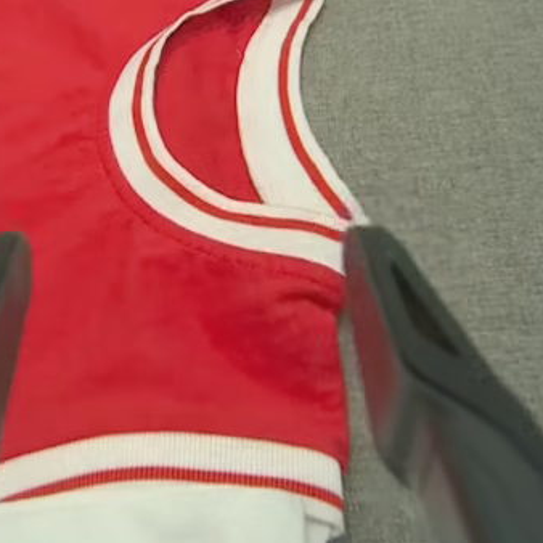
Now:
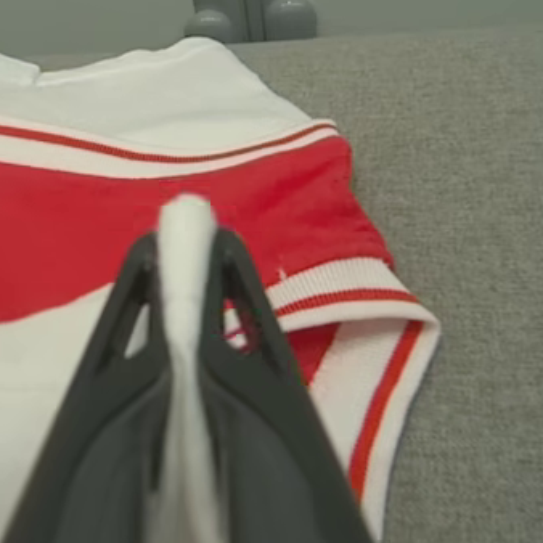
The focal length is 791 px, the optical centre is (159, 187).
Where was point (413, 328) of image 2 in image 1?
out of view
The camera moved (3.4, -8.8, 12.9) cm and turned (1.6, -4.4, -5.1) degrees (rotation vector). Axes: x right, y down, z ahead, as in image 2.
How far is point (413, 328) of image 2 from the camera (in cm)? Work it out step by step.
In image 1: out of view, so can't triangulate
Depth ~ 16.9 cm
